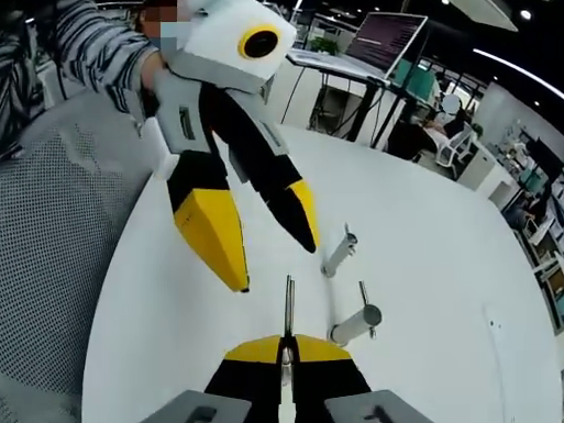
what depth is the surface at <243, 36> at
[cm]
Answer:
10.6 centimetres.
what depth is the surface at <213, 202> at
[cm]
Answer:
10.2 centimetres.
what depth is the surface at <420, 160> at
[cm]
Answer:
212.1 centimetres.
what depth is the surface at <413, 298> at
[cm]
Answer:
26.2 centimetres.
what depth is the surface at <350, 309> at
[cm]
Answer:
23.1 centimetres.
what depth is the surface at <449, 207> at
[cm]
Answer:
48.7 centimetres.
